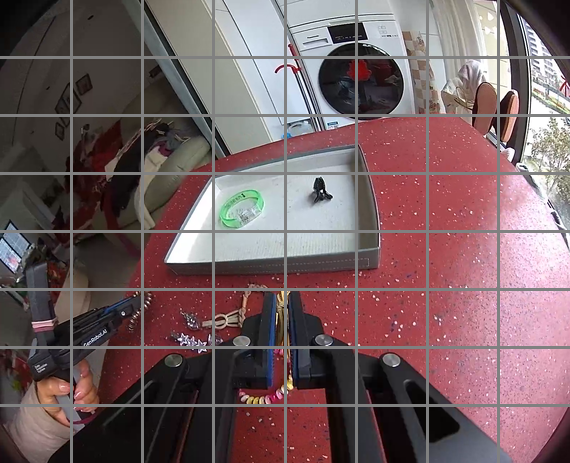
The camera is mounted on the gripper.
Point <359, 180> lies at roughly 312 millimeters from the camera.
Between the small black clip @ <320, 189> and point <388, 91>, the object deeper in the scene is point <388, 91>.
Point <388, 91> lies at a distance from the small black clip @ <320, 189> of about 1136 millimeters.
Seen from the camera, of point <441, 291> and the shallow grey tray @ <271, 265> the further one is the shallow grey tray @ <271, 265>.
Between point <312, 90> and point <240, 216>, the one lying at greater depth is point <312, 90>.
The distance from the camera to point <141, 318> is 282 millimeters.
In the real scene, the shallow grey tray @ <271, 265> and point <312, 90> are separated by 1105 millimeters, point to point.
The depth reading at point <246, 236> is 311 millimeters.
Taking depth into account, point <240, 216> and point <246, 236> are 36 millimeters apart.
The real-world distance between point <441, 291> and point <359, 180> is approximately 199 millimeters.
